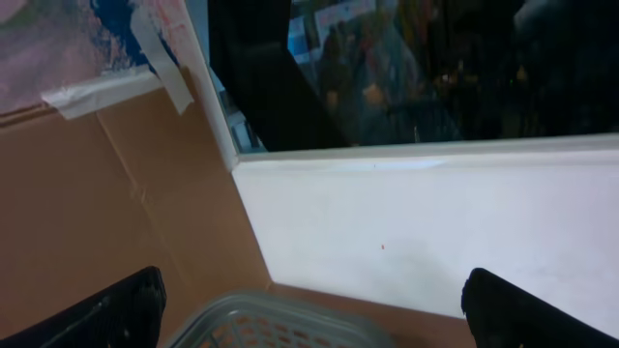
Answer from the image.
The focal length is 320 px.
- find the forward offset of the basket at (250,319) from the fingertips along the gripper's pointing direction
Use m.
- Roughly 0.252 metres.
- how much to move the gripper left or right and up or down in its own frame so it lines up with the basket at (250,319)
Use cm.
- Go 9.1 centimetres to the left and 32.7 centimetres down.
